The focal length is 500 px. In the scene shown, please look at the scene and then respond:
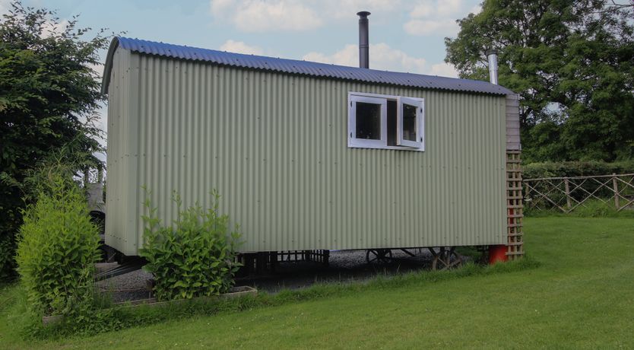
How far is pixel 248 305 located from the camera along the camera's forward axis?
6.30m

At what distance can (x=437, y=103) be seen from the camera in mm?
8086

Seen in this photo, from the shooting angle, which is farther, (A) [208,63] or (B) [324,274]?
(B) [324,274]

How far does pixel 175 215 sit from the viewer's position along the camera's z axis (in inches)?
250

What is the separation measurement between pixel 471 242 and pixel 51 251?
239 inches

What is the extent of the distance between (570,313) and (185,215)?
4497 mm

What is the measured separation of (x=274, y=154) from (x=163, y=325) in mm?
2669

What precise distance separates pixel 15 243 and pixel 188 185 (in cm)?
507

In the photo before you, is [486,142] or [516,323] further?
[486,142]

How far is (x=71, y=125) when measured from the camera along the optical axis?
10.4 meters

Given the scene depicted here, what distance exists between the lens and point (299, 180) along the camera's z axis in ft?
23.4

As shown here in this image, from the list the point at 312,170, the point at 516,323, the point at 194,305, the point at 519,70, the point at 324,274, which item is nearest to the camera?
the point at 516,323

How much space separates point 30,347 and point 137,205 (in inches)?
74.6

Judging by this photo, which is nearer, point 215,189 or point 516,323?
point 516,323

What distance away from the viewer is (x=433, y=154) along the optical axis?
8.02 meters

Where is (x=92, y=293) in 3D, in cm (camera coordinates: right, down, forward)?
(-251, 132, 559)

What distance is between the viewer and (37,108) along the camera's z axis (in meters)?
9.84

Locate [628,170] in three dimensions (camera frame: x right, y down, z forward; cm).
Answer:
(1104, -18, 1772)

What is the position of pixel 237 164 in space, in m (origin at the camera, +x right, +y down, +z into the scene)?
(-1.08, -0.14, 6.79)

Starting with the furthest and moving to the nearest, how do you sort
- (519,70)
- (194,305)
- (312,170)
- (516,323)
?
1. (519,70)
2. (312,170)
3. (194,305)
4. (516,323)

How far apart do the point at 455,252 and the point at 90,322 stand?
230 inches

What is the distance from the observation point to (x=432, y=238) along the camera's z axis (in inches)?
312

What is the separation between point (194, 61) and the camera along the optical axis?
21.5 ft
